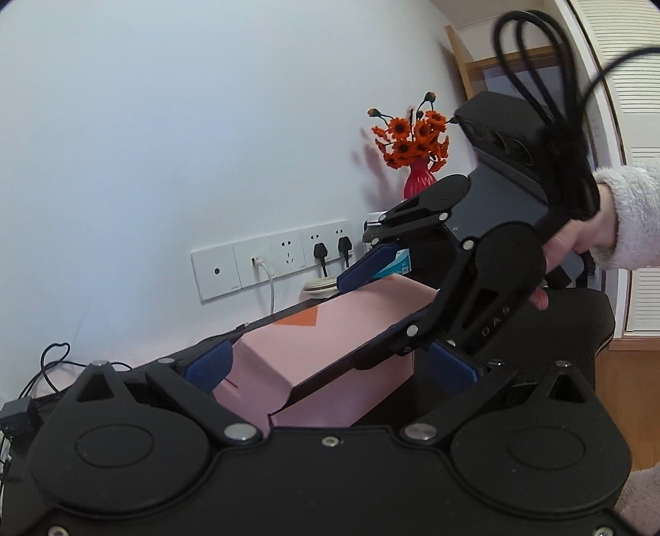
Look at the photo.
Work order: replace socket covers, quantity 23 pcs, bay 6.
Operator: what depth is the spot at (411, 321) at
In mm, please. Number only.
Robot: 176
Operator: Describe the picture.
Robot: A black gripper with blue pads is around a pink box on a dark surface, beside a white wall with a row of sockets, a vase of flowers and a person's hand at the right.
Operator: Depth-wise, which is further back, the pink box at pixel (330, 330) or the spot at (168, 113)?
Robot: spot at (168, 113)
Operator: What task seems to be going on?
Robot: A hand-held gripper seems to be grasping or handling a pink box.
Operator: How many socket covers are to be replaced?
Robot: 23 pcs
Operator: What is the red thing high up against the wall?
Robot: It is a red vase holding orange flowers.
Operator: Is the spot at (384, 304) nearer than 520 mm to the camera or not?
Robot: Yes
